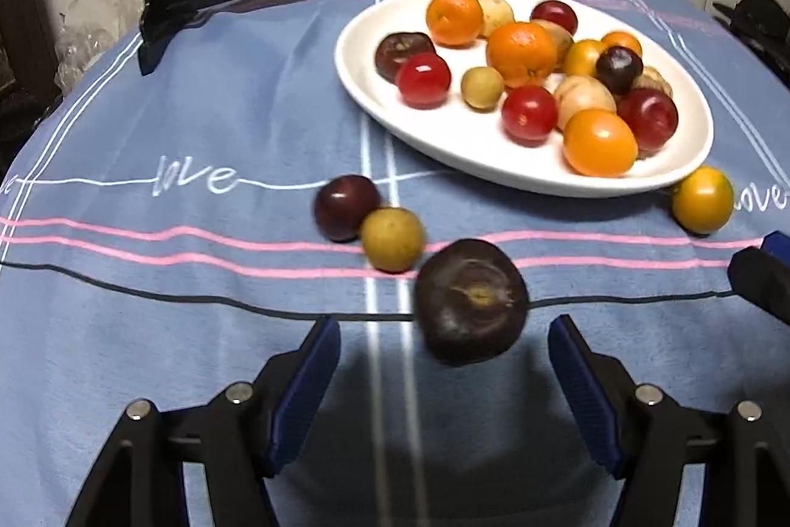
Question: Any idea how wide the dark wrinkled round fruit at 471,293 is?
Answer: 1.7 inches

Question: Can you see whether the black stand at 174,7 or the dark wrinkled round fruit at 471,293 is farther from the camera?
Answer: The black stand

